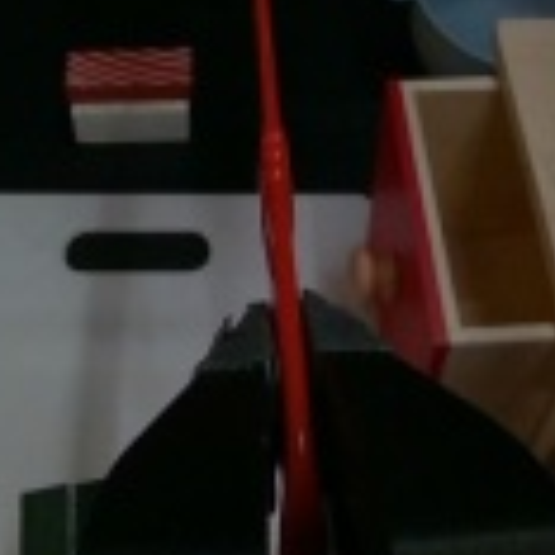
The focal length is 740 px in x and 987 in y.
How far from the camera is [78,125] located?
0.413m

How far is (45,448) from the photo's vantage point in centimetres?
33.4

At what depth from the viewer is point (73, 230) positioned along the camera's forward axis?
1.273 feet

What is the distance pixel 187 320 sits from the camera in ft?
1.208

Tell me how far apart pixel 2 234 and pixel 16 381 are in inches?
2.65

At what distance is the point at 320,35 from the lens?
0.470 metres

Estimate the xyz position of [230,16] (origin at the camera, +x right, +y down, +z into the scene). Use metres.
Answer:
(-0.031, -0.125, 0.472)

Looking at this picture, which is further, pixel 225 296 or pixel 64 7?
pixel 64 7

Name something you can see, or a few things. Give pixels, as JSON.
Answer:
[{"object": "blade", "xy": [272, 120]}]

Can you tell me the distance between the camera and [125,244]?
386 mm

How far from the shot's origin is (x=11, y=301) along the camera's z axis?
366mm

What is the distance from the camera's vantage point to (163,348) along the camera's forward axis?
1.181 ft

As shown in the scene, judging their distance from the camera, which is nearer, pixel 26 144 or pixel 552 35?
pixel 552 35

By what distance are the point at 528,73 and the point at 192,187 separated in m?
0.182

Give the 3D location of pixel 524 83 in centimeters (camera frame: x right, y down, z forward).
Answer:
(10.3, -6.1, 31.0)

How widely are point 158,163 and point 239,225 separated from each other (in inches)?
2.19

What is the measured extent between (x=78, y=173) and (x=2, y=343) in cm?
8.7
